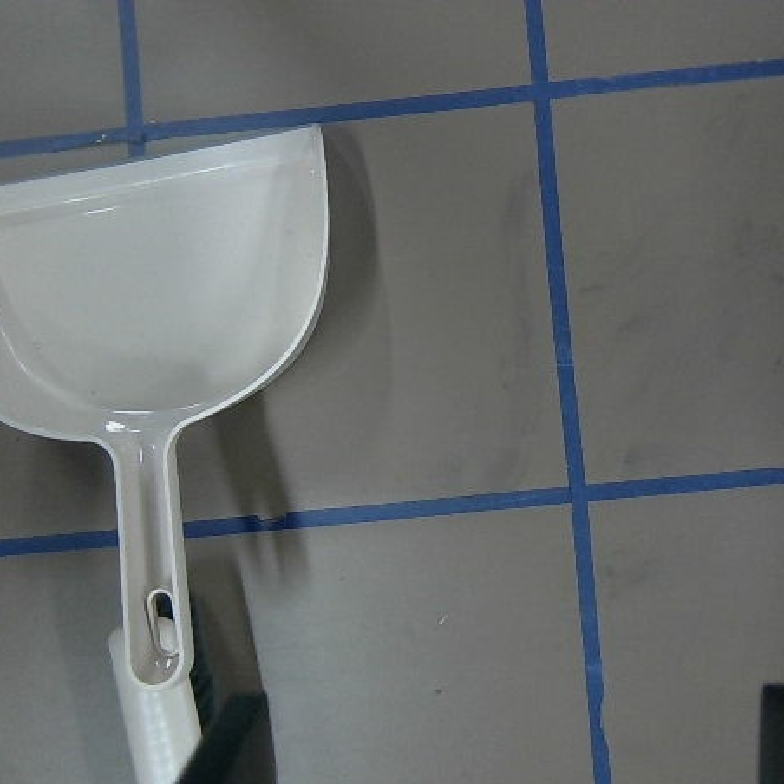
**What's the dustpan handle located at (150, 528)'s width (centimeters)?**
3.1

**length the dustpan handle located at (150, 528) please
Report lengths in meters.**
0.126

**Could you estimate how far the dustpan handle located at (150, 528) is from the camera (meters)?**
0.412

